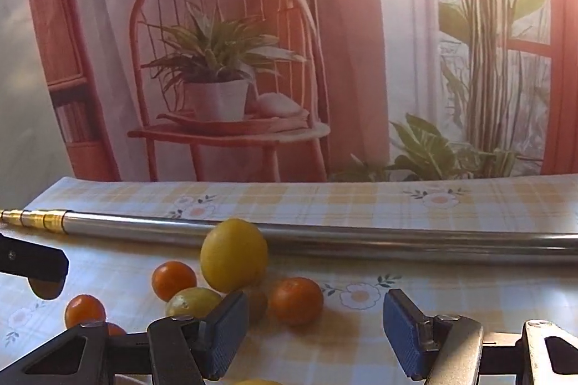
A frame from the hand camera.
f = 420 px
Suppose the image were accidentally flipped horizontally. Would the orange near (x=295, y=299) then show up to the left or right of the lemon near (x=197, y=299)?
left

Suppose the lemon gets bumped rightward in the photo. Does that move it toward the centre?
yes

